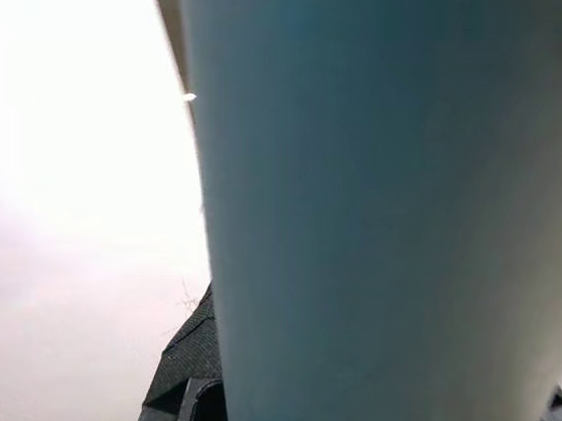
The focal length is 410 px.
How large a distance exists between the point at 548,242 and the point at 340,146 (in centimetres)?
3.3

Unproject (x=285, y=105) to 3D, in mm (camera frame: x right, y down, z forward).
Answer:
(1, -12, 47)

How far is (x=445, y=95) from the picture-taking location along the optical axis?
0.043m

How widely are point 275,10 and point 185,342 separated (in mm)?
58

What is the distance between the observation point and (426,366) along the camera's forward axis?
0.172 feet

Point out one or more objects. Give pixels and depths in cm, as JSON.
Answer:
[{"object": "leg", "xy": [396, 220], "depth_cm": 4.6}]

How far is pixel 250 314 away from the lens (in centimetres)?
5.8

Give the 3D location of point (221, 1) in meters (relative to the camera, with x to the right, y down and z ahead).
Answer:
(-0.007, -0.025, 0.050)

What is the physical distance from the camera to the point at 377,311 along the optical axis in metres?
0.050

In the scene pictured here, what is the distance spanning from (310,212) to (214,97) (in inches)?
0.80

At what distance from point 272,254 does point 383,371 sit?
2.1cm

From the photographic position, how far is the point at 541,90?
4.4 cm

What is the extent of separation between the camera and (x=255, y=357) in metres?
0.060

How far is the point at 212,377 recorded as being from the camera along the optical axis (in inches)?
2.66

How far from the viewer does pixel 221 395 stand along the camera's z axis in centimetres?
6.8
